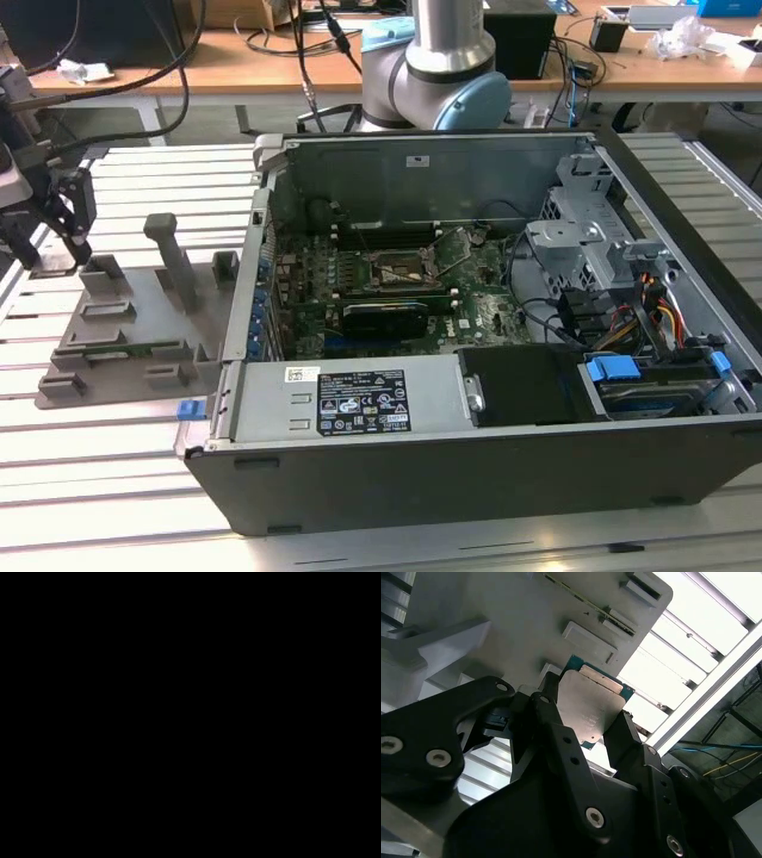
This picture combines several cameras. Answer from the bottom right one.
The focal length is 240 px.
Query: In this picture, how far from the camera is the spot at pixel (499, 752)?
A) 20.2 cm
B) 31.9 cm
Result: B
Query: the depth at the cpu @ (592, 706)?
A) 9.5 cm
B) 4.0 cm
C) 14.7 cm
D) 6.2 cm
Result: C
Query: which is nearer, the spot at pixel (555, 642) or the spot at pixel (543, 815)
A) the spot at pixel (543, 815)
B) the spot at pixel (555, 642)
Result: A
